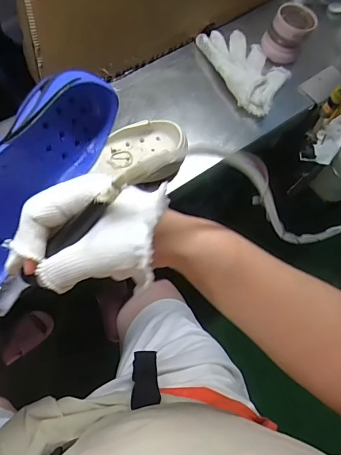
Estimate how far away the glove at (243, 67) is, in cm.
65.5
